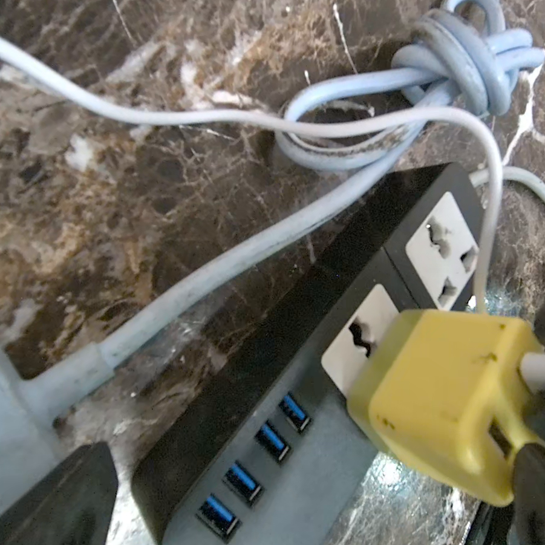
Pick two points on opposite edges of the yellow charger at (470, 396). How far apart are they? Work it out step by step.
Physical span: about 4.5 cm
Edges: (373, 354), (523, 419)
Span in pixels = sqrt((523 - 373)^2 + (419 - 354)^2) = 163 px
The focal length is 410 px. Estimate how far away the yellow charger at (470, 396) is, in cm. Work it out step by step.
Depth = focal length * physical span / span in pixels = 410 * 4.5 / 163 = 11.3 cm
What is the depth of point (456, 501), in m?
0.207
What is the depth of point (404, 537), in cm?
18.7
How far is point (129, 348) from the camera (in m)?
0.108
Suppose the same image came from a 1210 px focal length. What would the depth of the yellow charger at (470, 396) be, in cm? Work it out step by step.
Depth = focal length * physical span / span in pixels = 1210 * 4.5 / 163 = 33.4 cm
